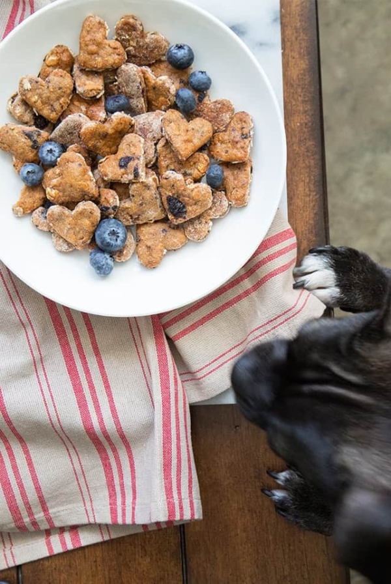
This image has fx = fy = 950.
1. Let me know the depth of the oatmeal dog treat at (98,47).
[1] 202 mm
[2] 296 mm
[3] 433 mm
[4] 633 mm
4
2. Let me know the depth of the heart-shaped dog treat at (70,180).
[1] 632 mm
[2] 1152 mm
1
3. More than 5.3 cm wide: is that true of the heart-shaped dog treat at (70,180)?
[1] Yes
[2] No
2
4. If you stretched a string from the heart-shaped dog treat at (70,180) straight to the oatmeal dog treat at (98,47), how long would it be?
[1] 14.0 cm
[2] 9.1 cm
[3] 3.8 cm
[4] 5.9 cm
2
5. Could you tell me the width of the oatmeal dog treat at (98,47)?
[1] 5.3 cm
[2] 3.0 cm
2
